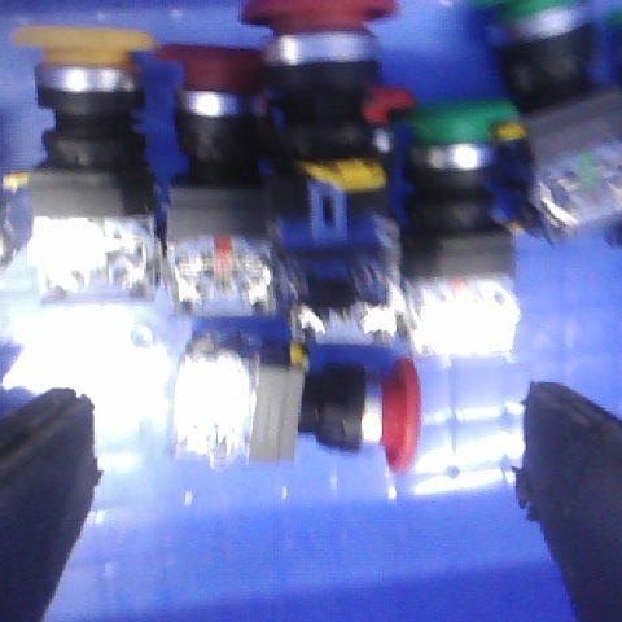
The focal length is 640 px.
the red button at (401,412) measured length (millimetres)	36
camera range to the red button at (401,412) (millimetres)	199
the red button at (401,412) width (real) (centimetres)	1
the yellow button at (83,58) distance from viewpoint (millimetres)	160
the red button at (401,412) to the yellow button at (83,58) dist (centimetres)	13
